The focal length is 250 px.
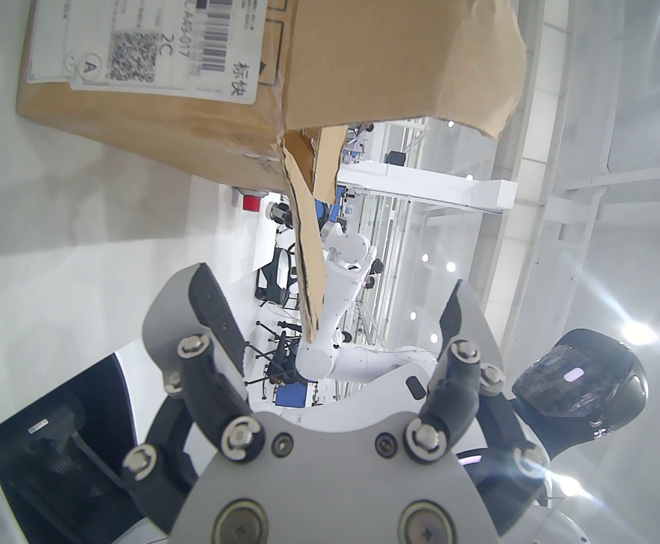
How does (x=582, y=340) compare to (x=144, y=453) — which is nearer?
(x=144, y=453)

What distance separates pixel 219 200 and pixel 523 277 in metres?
6.091

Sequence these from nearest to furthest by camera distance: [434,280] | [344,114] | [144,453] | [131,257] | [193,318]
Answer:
[144,453] < [193,318] < [344,114] < [131,257] < [434,280]

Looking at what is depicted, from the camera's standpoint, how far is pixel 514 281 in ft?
16.599

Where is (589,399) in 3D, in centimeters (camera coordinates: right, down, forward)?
(44.5, 22.6, 39.5)

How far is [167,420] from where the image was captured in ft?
0.239

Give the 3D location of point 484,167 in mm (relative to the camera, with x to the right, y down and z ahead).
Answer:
(3163, -2246, 5181)

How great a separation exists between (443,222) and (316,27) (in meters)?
6.903

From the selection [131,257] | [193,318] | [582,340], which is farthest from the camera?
[582,340]

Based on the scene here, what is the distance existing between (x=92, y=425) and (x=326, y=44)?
896mm

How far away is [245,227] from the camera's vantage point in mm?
572

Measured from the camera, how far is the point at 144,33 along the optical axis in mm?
113

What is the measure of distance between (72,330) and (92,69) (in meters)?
0.193

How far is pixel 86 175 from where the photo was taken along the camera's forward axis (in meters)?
0.181

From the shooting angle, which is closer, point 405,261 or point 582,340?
point 582,340

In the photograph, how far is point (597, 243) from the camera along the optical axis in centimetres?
381.5

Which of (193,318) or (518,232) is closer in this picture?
(193,318)

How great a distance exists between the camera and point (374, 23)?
92 millimetres

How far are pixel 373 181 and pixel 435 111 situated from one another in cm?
588.0

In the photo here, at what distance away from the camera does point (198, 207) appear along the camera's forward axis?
355 millimetres

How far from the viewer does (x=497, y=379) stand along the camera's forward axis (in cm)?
7.9

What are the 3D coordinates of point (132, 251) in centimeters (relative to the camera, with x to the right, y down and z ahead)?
(-21.0, -2.1, 24.4)

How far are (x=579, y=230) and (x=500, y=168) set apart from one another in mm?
1909
